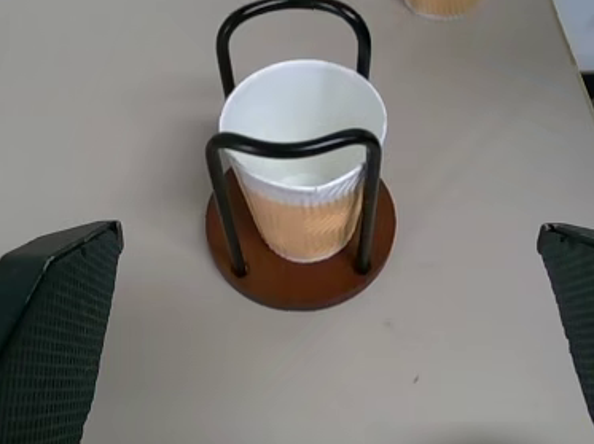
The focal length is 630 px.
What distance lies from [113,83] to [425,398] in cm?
26.9

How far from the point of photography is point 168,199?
1.180 ft

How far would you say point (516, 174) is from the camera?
1.203ft

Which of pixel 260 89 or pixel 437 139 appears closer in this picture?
pixel 260 89

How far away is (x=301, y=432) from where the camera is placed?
0.30 metres

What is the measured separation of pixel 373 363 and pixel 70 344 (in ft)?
0.82

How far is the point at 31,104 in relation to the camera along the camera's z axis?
39.7 cm

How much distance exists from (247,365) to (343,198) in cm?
10.5

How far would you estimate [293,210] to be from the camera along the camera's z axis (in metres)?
0.27

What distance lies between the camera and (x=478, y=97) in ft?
1.29

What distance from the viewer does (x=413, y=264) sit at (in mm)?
340

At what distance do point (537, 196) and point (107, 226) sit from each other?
1.011 feet

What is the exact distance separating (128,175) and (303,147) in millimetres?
174

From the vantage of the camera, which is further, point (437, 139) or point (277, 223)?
point (437, 139)

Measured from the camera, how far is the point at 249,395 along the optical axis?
1.016 feet

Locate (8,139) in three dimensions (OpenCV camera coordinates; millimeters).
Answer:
(-182, -52, 385)

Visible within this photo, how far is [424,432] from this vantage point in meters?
0.30

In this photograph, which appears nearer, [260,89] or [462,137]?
[260,89]

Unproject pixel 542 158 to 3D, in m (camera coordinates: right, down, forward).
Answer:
(0.143, -0.038, 0.372)

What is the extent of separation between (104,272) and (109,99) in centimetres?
32.6

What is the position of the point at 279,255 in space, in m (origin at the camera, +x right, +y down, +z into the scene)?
(-0.010, 0.017, 0.334)
